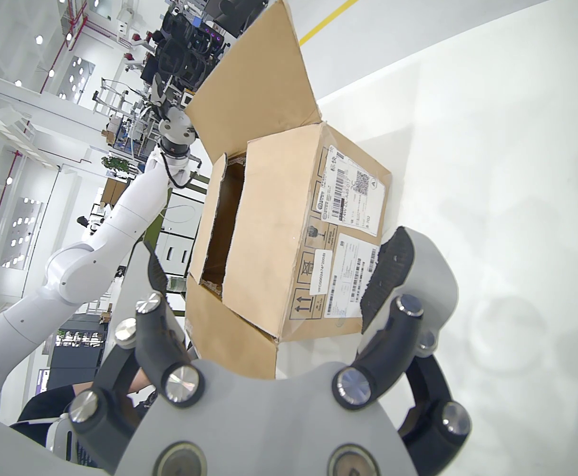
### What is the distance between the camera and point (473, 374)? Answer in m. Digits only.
0.23

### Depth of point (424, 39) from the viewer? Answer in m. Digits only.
0.94

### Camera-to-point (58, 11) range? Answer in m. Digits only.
3.83

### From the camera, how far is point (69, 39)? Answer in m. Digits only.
4.44

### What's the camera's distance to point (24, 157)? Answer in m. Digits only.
4.45

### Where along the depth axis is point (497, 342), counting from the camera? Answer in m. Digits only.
0.22

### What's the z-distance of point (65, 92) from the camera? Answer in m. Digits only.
4.60

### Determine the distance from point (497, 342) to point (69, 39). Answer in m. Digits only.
8.59

